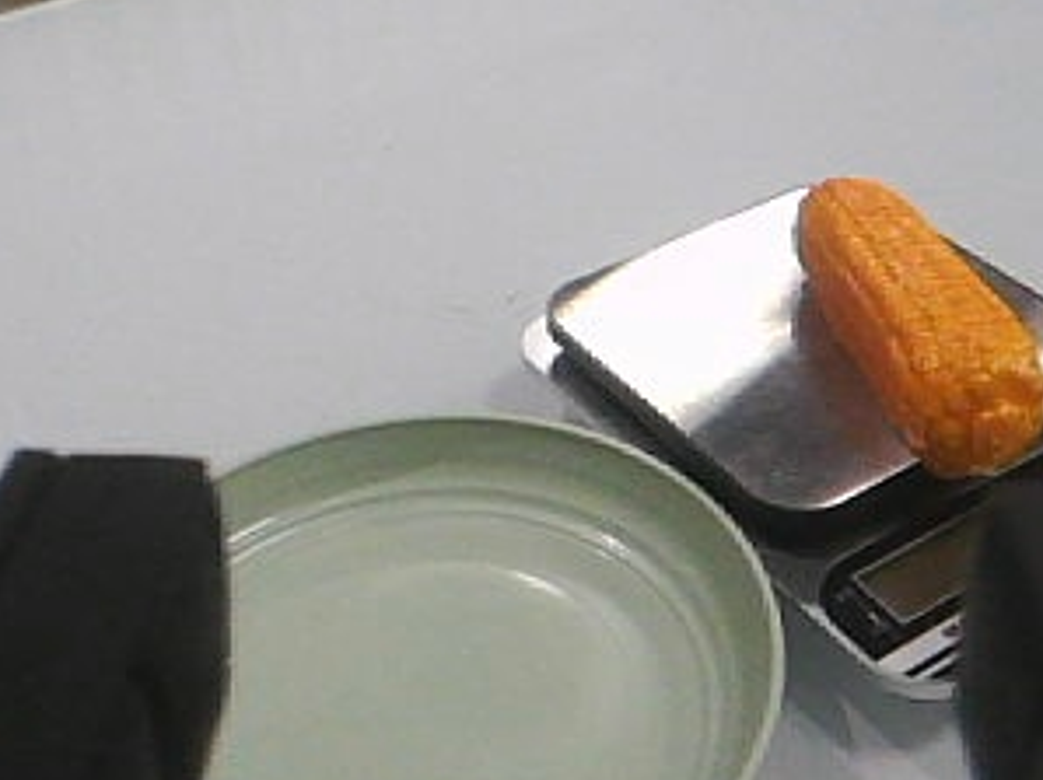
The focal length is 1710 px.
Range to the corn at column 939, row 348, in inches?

18.5

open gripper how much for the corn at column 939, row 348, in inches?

1.7

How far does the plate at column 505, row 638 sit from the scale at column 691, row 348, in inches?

4.3

